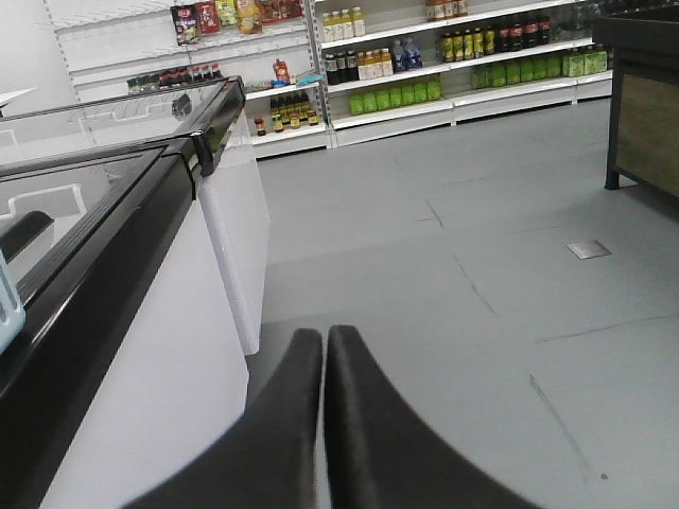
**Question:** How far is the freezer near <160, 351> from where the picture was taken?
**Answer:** 0.62 m

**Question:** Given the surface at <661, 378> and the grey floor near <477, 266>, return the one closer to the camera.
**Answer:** the surface at <661, 378>

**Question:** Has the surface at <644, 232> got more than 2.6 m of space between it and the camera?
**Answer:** no

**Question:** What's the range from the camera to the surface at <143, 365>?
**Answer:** 0.56 m

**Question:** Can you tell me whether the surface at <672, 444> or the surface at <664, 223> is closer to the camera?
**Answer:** the surface at <672, 444>

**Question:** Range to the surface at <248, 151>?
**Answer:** 1.62 m

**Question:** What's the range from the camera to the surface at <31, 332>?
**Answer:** 0.37 m

